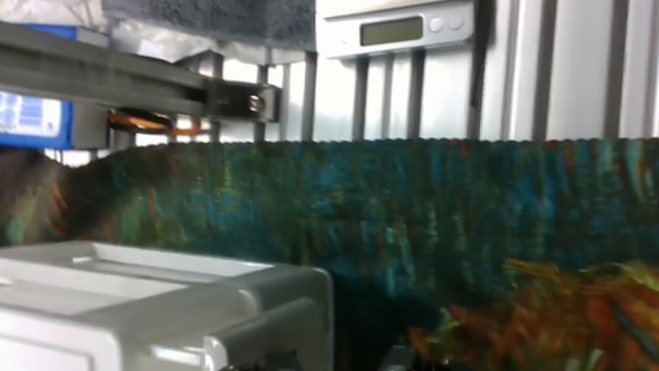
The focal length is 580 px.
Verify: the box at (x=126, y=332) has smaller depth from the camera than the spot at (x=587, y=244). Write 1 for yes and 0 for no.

1

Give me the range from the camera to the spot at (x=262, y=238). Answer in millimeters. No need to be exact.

436 millimeters

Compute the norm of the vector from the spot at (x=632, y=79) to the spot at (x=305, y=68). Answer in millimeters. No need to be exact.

213 millimeters

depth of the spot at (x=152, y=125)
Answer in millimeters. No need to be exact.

475 millimeters

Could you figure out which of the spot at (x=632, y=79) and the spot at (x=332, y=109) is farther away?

the spot at (x=332, y=109)

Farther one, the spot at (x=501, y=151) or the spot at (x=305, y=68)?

the spot at (x=305, y=68)

